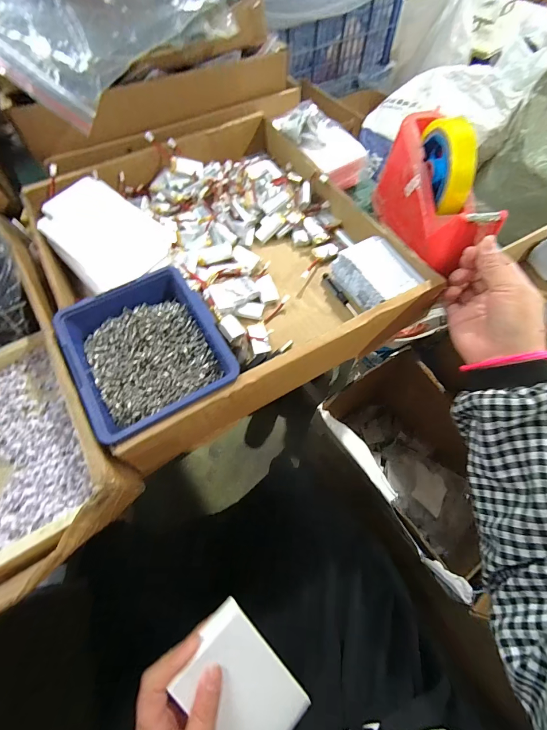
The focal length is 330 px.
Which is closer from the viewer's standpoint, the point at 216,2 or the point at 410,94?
the point at 216,2

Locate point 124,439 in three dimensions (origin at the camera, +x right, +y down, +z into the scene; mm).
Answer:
(-116, 58, 259)

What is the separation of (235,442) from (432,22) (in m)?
1.69

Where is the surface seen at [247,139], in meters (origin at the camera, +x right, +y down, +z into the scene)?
(-0.038, -0.333, 0.491)

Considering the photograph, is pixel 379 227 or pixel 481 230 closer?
pixel 481 230

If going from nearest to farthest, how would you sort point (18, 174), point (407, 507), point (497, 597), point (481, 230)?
point (497, 597), point (481, 230), point (18, 174), point (407, 507)

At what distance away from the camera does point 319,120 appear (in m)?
0.49

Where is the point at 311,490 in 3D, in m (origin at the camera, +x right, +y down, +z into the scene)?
(0.078, 0.262, 0.693)

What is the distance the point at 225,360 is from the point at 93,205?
0.873ft

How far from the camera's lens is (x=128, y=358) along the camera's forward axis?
12.24 inches

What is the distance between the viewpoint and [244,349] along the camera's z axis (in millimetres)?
344

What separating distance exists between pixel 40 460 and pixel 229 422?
0.542ft

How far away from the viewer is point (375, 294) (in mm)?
350

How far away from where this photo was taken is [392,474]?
2.893 feet

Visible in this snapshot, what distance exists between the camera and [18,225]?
1.392ft

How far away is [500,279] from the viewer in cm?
28.6

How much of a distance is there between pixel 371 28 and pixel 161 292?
1.53 meters

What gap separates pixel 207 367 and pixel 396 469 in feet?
2.48

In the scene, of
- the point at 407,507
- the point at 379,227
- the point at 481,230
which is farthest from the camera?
the point at 407,507

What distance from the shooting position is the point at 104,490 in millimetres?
250

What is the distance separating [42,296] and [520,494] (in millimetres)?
463

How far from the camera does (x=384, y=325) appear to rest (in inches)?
12.94

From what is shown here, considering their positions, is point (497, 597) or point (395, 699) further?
point (395, 699)
